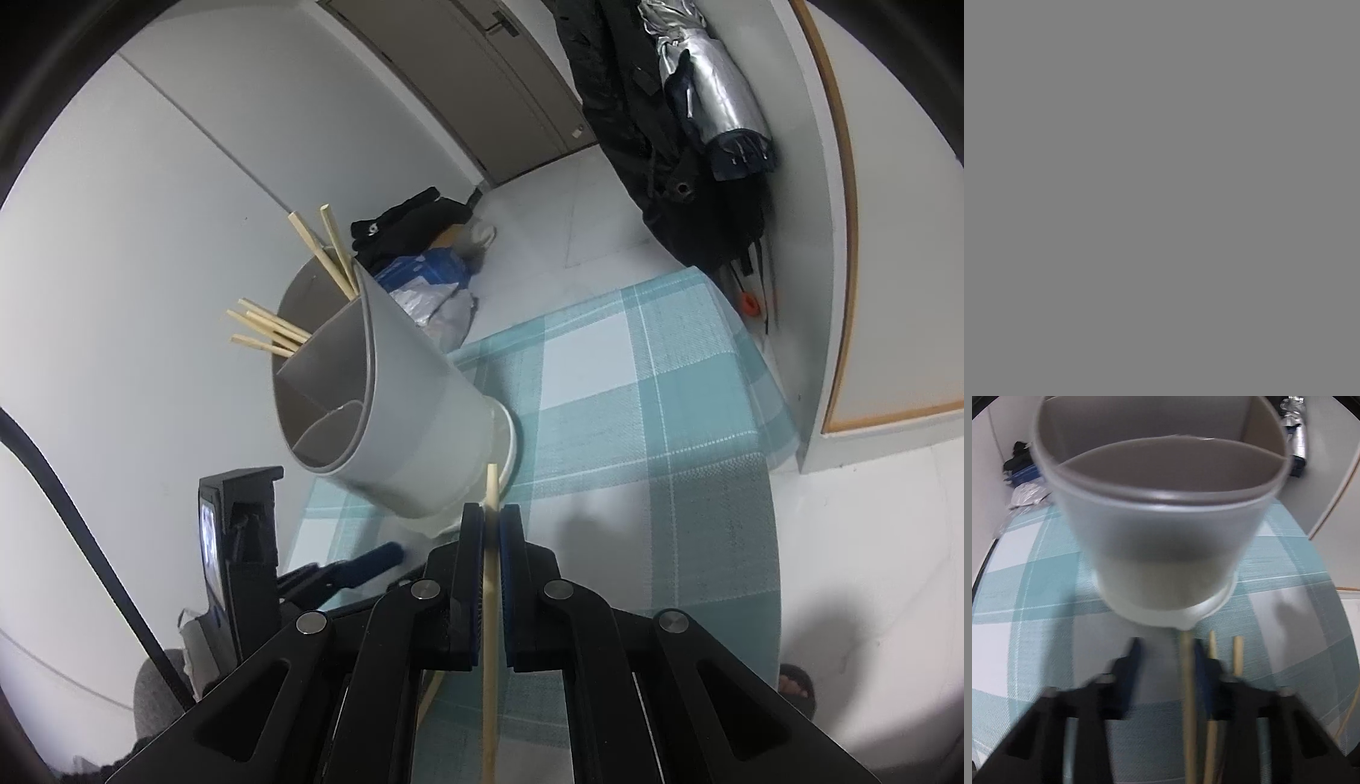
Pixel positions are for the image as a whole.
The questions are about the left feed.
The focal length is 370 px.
From the viewpoint of this photo, the surface at column 490, row 520 is 11.9 centimeters away.
The utensil holder at column 392, row 423 is at a depth of 18.0 centimeters.
The camera's distance to the blue bag at column 423, row 272 comes out to 129.7 centimeters.
The estimated depth of the surface at column 443, row 187 from the camera is 194.4 centimeters.
Checking the surface at column 552, row 483 against the surface at column 257, row 168, the one with less depth is the surface at column 552, row 483.
The surface at column 471, row 267 has a depth from the camera of 156.6 centimeters.
From the lens, the surface at column 316, row 223 is about 120.2 centimeters away.
Relative to the camera, the surface at column 766, row 586 sits at a depth of 11.9 centimeters.
